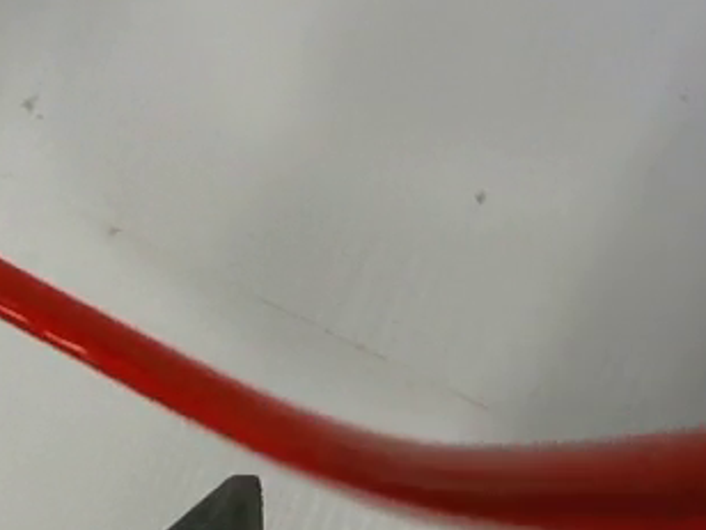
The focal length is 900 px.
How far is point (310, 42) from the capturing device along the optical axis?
29.5cm

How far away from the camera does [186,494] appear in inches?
11.27

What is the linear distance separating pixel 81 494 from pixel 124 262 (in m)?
0.080

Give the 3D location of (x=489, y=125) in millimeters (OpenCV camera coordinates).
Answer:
(40, -40, 268)

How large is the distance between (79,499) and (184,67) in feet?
0.491

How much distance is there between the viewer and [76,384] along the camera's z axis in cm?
30.9

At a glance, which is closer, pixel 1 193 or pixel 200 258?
pixel 200 258

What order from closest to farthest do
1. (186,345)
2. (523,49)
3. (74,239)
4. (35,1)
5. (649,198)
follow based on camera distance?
(649,198) < (523,49) < (186,345) < (74,239) < (35,1)

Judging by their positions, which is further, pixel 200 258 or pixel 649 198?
pixel 200 258

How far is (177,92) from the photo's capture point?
0.312 m

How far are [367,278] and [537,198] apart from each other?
0.056 metres

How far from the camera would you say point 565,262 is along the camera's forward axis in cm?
25.3

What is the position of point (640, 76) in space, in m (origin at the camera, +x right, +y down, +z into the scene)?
(0.080, -0.051, 0.254)

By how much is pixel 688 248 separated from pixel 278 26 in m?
0.147

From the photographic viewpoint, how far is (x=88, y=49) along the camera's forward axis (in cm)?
32.9

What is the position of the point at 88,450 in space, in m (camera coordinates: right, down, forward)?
(-0.090, 0.063, 0.303)

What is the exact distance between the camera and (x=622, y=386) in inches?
9.51

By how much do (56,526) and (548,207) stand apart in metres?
0.196

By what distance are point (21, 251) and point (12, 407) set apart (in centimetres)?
5.6

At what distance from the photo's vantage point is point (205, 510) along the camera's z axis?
124mm

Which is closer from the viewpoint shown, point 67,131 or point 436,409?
point 436,409

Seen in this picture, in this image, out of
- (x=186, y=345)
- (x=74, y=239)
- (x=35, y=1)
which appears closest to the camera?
(x=186, y=345)

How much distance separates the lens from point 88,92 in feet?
1.069
